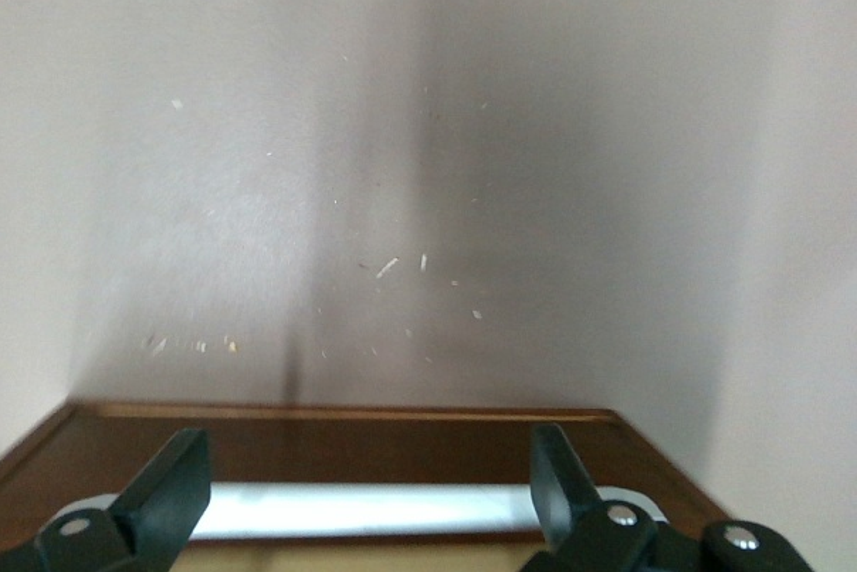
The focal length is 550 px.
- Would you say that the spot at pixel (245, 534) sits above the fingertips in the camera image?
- No.
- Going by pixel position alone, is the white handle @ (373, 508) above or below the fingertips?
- In the image, the white handle @ (373, 508) is below the fingertips.
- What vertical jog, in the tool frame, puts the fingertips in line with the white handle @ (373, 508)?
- It's 3.7 cm down.
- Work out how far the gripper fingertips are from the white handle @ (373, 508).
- The white handle @ (373, 508) is 4.8 cm away.
